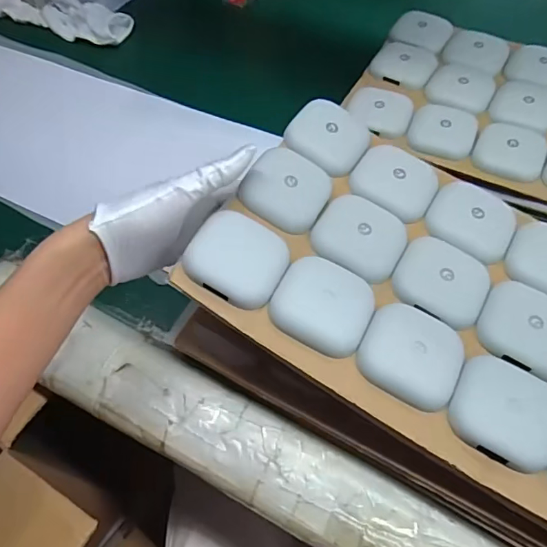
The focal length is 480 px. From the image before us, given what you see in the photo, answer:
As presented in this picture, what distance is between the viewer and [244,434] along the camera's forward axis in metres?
0.387

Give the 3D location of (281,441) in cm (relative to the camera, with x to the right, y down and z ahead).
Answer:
(0.6, 13.3, 38.1)

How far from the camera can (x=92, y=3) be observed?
70.3 cm

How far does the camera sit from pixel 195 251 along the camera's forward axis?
0.332 metres

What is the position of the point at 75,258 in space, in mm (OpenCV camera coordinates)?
(-129, -10, 314)

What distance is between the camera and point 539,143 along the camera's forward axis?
1.509 feet

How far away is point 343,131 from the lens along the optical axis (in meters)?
0.402

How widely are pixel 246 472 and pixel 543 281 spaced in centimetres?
27.0

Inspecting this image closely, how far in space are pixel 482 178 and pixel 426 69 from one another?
0.157 m

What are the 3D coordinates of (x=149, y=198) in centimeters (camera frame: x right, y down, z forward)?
(-8.2, -5.0, 31.9)

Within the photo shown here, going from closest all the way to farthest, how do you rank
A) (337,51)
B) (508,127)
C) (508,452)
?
(508,452), (508,127), (337,51)

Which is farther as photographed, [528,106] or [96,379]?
[528,106]

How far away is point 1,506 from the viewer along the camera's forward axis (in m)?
0.409

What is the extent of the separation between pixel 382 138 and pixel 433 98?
78 mm

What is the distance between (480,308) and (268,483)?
20.6 cm

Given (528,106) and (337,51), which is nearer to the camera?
(528,106)

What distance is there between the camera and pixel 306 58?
79.5cm

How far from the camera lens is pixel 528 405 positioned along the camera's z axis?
0.317 meters

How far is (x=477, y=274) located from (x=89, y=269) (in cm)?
27.7

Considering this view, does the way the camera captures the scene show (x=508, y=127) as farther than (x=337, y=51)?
No

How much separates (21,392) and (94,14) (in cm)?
58.9

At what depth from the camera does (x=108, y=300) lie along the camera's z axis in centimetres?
46.8

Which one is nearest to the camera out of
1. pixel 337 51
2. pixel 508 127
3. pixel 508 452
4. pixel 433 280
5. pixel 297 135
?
pixel 508 452
